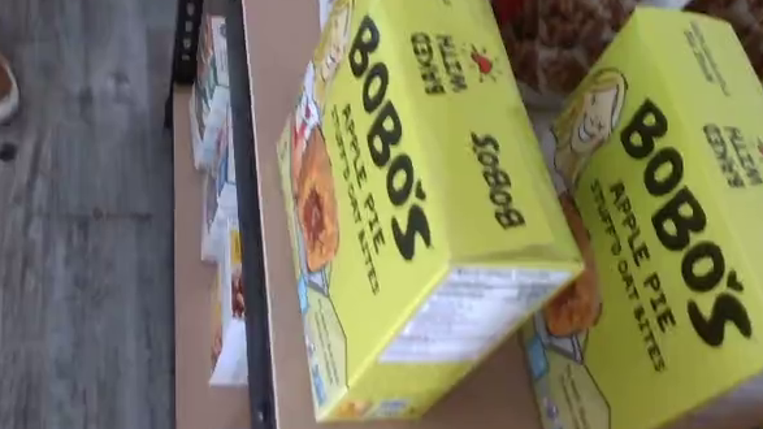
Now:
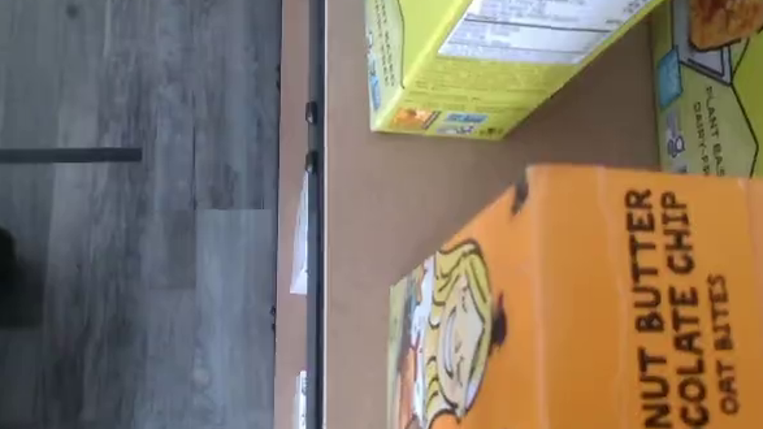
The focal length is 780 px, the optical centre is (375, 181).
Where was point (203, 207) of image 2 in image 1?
out of view
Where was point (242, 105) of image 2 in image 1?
[135, 395]
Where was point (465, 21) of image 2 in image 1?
[397, 340]
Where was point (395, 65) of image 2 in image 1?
[339, 370]
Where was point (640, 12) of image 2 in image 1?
[515, 327]
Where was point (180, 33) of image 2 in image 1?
[71, 328]
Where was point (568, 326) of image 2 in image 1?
out of view
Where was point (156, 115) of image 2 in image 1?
[45, 414]
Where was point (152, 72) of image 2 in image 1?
[42, 370]
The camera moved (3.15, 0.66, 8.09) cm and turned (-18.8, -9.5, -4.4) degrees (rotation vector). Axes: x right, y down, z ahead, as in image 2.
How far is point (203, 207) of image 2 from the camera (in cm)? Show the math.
Match in image 1: out of view, so can't triangulate
Estimated depth ≈ 98.4 cm
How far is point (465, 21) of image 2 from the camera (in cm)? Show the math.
Match in image 1: (397, 340)
Lens distortion: small
With the camera's turn undone = (397, 340) rotated by (18.8, 9.5, 4.4) degrees = (526, 88)
Parallax in y = 88 − 21 = 67 px
Pixels from centre = 88 − 181 = -93 px
Depth = (focal length × move down − pixels from centre × move ahead) ÷ parallax = (780 × 0.66 − (-93) × 8.09) ÷ 67 = (514.8 − (-752.37)) ÷ 67 = 1267.17 ÷ 67 = 18.9 cm
